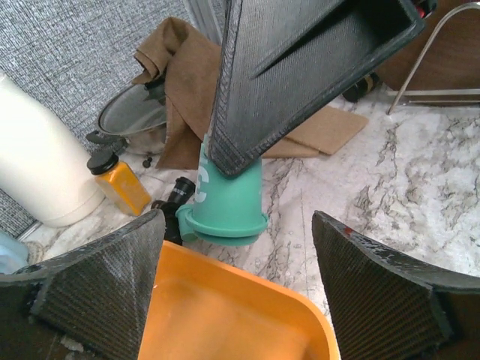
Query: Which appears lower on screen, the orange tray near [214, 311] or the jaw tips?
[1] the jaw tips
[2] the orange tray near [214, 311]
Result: [2] the orange tray near [214, 311]
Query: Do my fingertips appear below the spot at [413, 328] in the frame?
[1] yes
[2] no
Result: [2] no
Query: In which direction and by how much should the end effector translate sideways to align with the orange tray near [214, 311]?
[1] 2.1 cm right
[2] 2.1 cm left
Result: [2] 2.1 cm left
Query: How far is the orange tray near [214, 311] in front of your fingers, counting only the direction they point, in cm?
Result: 1.1 cm
